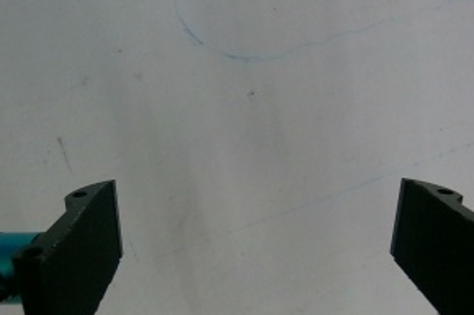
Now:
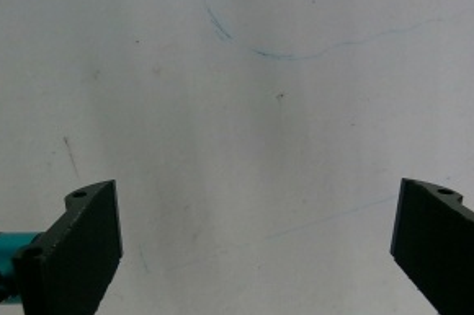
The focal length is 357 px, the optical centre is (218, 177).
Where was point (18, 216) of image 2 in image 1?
[18, 210]
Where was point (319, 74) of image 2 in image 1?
[285, 73]
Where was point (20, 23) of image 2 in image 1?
[18, 39]
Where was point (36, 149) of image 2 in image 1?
[33, 148]
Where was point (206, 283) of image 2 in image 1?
[193, 270]
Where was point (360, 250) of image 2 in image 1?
[337, 235]
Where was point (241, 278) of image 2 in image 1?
[225, 265]
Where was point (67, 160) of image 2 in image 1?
[61, 158]
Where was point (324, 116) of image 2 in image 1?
[292, 111]
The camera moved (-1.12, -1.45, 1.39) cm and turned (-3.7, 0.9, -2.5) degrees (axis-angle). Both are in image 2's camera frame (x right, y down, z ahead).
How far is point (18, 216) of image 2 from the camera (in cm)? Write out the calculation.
Match in image 1: (18, 210)
Lens distortion: small
Corrected for the turn = (18, 210) rotated by (3.7, -0.9, 2.5) degrees = (10, 178)
Disparity in y = 178 - 216 = -38 px
Pixels from centre = 178 - 177 = 1 px
Depth = (focal length * move down - pixels from centre * move ahead) / disparity = (357 * (-1.45) - 1 * 1.39) / (-38) = (-517.65 - 1.39) / (-38) = -519.04 / (-38) = 13.7 cm
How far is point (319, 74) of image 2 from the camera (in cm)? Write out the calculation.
Match in image 1: (285, 73)
Lens distortion: small
Corrected for the turn = (285, 73) rotated by (3.7, -0.9, 2.5) degrees = (286, 51)
Disparity in x = 286 - 319 = -33 px
Pixels from centre = 286 - 218 = 68 px
Depth = (focal length * move right - pixels from centre * move ahead) / disparity = (357 * (-1.12) - 68 * 1.39) / (-33) = (-399.84 - 94.52) / (-33) = -494.36 / (-33) = 15.0 cm
